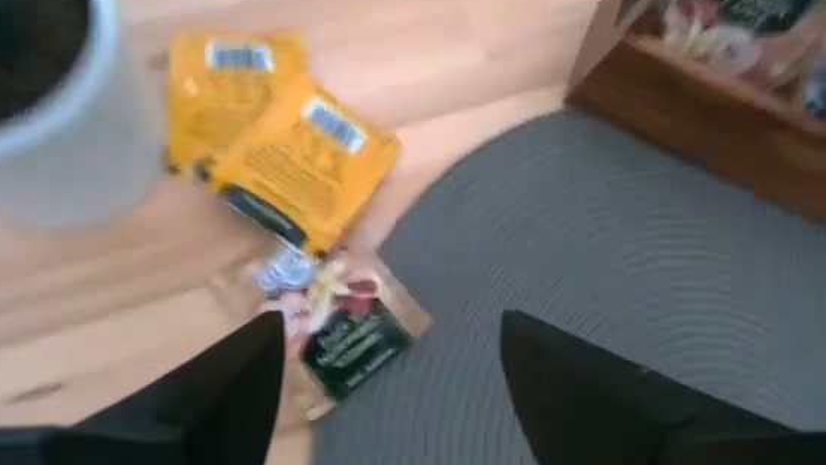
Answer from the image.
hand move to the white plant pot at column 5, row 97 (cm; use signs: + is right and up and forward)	-12.2, +4.9, +6.5
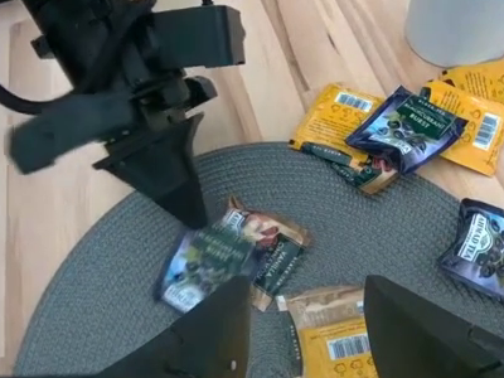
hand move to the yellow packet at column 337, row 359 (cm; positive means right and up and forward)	+3.0, -11.6, +11.5
